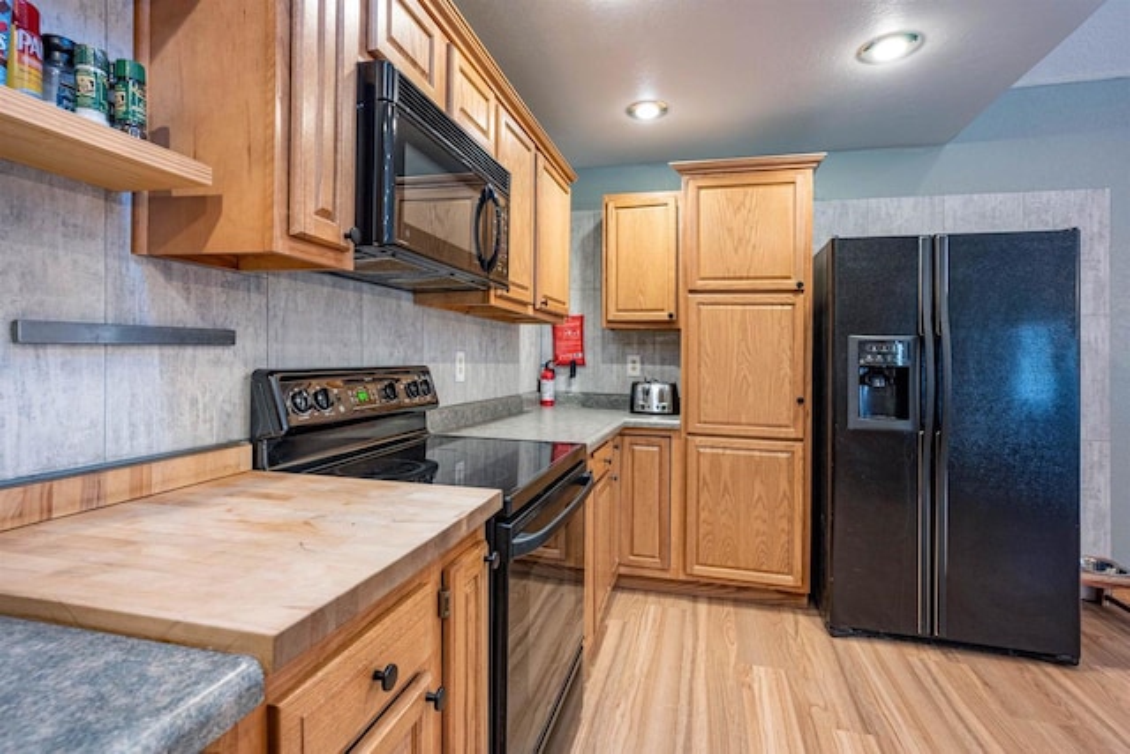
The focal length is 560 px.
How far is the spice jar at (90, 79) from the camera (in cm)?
82.9
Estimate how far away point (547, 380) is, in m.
3.295
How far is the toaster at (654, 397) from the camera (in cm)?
304.5
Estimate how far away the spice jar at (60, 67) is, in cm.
80.8
